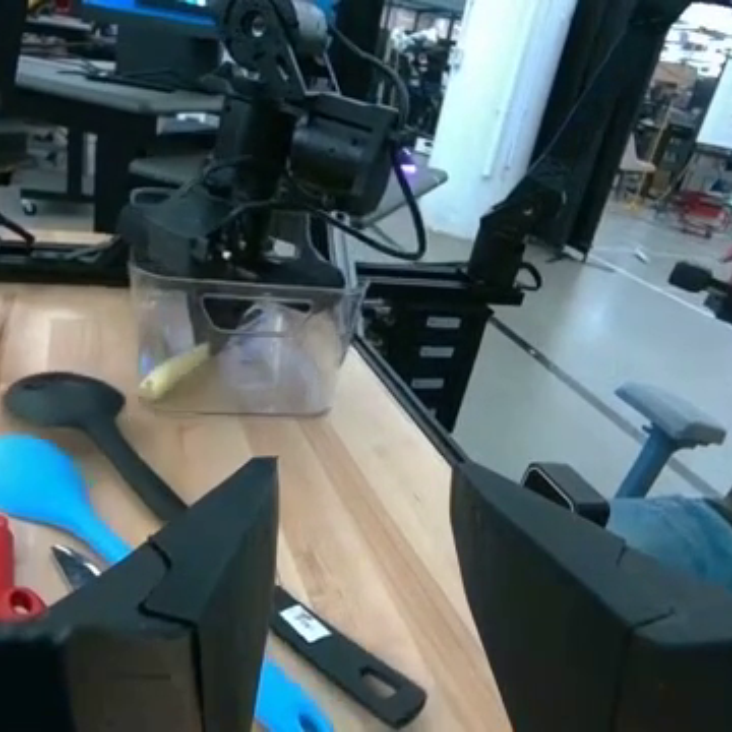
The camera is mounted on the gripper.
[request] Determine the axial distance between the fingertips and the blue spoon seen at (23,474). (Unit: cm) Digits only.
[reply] 24.2
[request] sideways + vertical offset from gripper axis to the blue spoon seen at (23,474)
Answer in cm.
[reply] left by 17.6, down by 13.1
